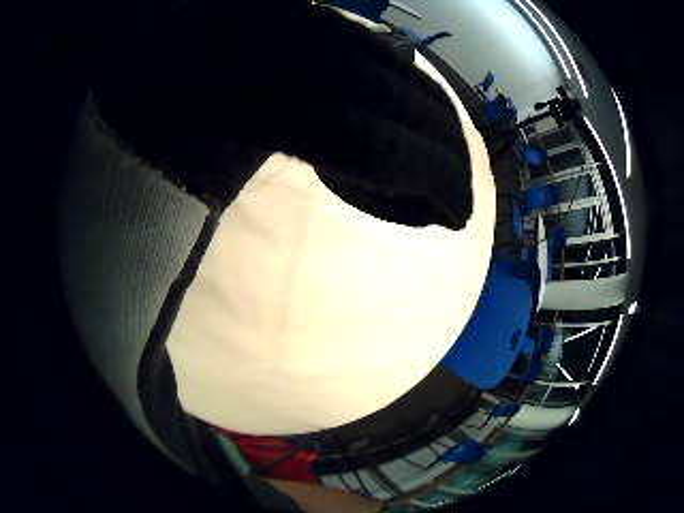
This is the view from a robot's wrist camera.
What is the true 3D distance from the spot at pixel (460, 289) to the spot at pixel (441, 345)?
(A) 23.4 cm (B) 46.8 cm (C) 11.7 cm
(C) 11.7 cm
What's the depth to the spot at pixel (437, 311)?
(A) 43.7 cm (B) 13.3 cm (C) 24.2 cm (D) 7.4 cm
(C) 24.2 cm
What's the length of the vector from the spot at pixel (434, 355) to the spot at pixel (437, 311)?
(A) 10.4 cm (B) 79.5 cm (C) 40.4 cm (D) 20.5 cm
(A) 10.4 cm
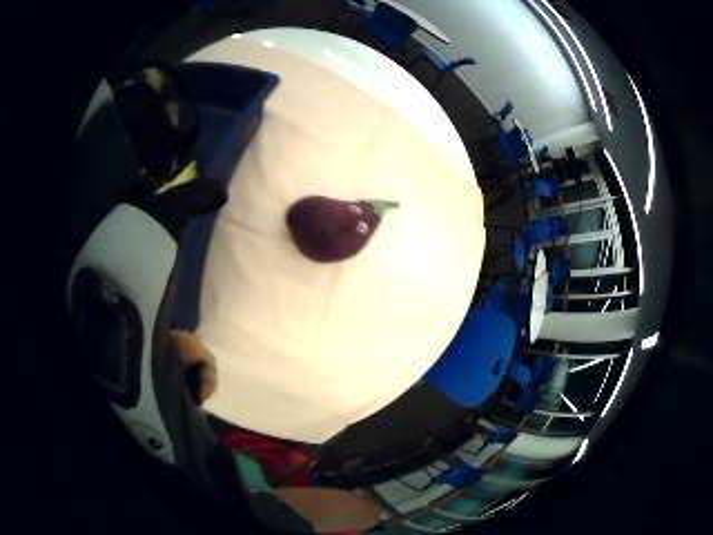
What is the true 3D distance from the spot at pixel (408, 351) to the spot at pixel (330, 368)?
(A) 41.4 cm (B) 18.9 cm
(B) 18.9 cm
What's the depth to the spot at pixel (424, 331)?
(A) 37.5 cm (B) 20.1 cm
(A) 37.5 cm
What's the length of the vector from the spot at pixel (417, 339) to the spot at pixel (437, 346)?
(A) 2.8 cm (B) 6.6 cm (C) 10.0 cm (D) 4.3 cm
(C) 10.0 cm
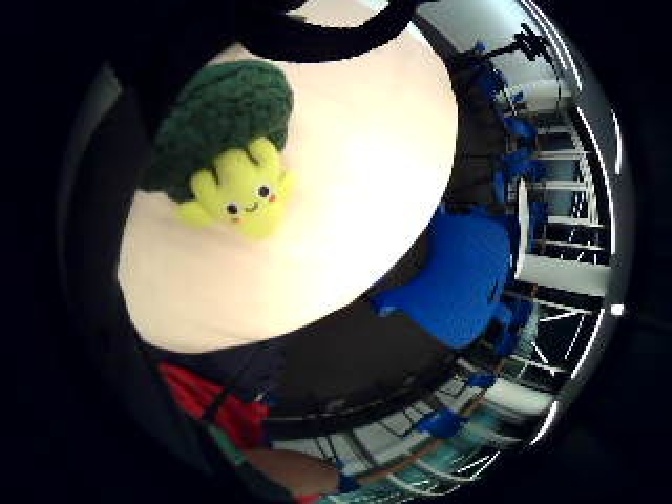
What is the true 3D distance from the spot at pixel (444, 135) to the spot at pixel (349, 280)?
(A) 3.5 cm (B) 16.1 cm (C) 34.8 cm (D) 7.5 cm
(C) 34.8 cm
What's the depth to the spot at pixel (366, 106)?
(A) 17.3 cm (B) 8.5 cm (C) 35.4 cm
(A) 17.3 cm
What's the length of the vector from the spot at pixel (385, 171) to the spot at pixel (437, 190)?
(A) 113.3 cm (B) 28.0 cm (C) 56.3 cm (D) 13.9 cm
(D) 13.9 cm
